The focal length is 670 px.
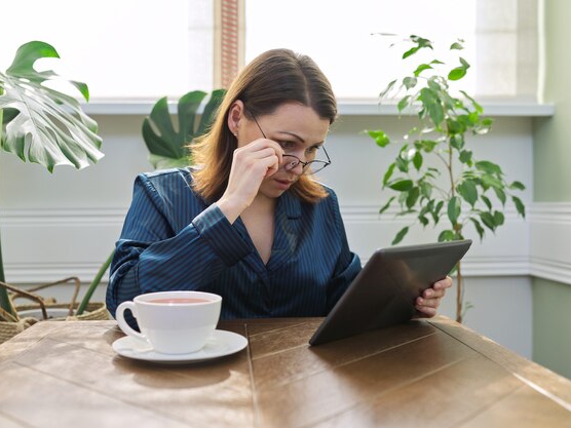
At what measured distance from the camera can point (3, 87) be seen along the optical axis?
1313 mm

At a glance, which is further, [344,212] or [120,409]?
[344,212]

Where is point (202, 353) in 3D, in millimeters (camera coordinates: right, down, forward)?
(-95, 160, 765)

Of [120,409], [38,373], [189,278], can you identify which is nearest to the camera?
[120,409]

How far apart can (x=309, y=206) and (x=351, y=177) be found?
33.0 inches

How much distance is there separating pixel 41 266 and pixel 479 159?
1531mm

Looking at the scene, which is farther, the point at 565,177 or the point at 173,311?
the point at 565,177

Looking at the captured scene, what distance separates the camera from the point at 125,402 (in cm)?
61

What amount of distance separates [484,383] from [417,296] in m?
0.36

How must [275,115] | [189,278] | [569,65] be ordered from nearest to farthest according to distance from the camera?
[189,278], [275,115], [569,65]

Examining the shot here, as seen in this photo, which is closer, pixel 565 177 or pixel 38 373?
pixel 38 373

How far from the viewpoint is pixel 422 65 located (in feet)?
6.18

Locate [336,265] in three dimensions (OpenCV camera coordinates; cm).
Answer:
(11, 11, 148)

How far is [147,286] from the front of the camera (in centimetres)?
114

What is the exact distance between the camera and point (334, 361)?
30.6 inches

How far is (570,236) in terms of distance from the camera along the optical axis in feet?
6.72

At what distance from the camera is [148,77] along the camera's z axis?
88.7 inches

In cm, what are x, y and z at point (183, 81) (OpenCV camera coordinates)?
(-35, -45, 226)

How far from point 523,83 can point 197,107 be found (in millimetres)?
1111

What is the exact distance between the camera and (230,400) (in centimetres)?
63

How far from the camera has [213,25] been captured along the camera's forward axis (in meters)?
2.25

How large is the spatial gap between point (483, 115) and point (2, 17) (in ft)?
5.34

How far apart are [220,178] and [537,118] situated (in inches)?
52.9
